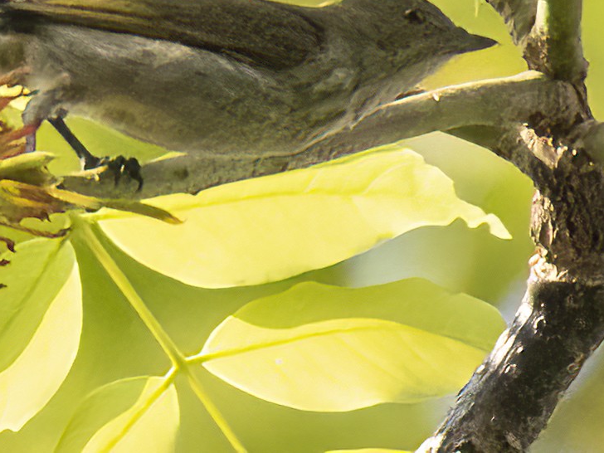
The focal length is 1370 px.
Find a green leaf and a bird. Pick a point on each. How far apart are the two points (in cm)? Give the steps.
Green leaf: pixel (293, 218), depth ≈ 28.7 cm
Bird: pixel (210, 61), depth ≈ 27.3 cm
Gap in the image plane ≈ 3.6 cm
Depth gap = 28.7 − 27.3 = 1.4 cm
Straight-line distance = √(gap in the image plane² + depth gap²) = √(3.6² + 1.4²) = 3.9 cm
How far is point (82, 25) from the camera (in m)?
0.261
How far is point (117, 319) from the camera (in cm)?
31.7
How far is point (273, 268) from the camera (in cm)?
28.7
